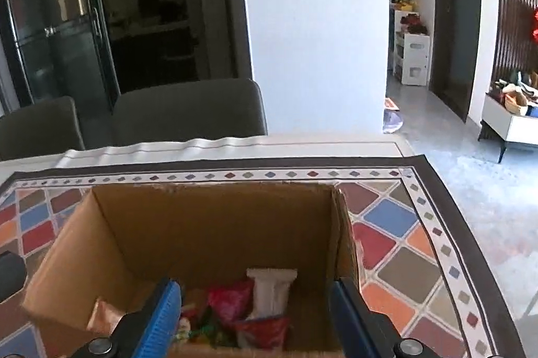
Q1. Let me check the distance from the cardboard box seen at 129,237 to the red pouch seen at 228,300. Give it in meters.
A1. 0.120 m

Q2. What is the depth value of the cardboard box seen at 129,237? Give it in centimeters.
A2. 31.5 cm

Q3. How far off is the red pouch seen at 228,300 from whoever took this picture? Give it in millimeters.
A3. 308 mm

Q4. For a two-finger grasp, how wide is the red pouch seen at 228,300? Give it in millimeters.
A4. 41 mm

